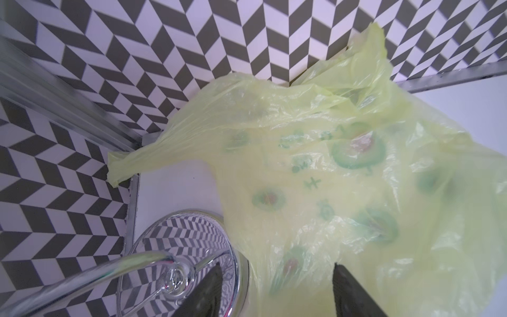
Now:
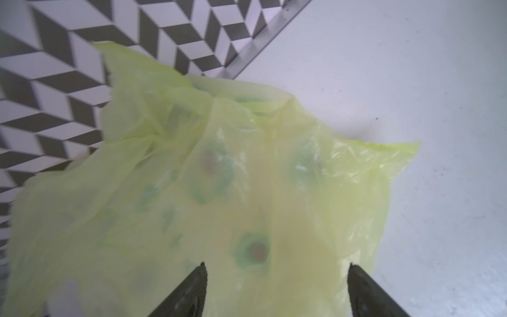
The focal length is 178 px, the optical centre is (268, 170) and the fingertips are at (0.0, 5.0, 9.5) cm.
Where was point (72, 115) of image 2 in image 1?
[292, 51]
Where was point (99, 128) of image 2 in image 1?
[293, 70]
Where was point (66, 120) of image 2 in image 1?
[288, 52]
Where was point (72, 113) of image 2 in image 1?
[293, 51]
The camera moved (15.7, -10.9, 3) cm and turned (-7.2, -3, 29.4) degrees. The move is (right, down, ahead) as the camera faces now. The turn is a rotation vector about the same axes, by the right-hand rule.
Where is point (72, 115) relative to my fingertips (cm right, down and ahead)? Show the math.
Same point in image 1: (292, 51)
Lens distortion: small
Corrected for the turn = (292, 51) rotated by (7.2, 3, -29.4) degrees = (230, 18)
Disparity in x = 230 − 72 = 158 px
Pixels from centre = 230 − 268 = -38 px
Depth = (focal length × move right − pixels from centre × move ahead) ÷ disparity = (178 × 15.7 − (-38) × 3) ÷ 158 = (2794.6 − (-114)) ÷ 158 = 2908.6 ÷ 158 = 18.4 cm
Right of the camera ≈ -20.4 cm
Down from the camera ≈ -5.3 cm
From the fingertips = (right, down, depth) − fingertips = (-20.4, -5.3, 18.4) − (0.0, 5.0, 9.5) = (-20.4, -10.3, 8.9) cm
Between the fingers? no
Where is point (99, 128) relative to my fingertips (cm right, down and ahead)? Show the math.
Same point in image 1: (293, 70)
Lens distortion: small
Corrected for the turn = (293, 70) rotated by (7.2, 3, -29.4) degrees = (242, 37)
Disparity in x = 242 − 99 = 143 px
Pixels from centre = 242 − 268 = -26 px
Depth = (focal length × move right − pixels from centre × move ahead) ÷ disparity = (178 × 15.7 − (-26) × 3) ÷ 143 = (2794.6 − (-78)) ÷ 143 = 2872.6 ÷ 143 = 20.1 cm
Right of the camera ≈ -19.3 cm
Down from the camera ≈ -4.4 cm
From the fingertips = (right, down, depth) − fingertips = (-19.3, -4.4, 20.1) − (0.0, 5.0, 9.5) = (-19.3, -9.4, 10.6) cm
Between the fingers? no
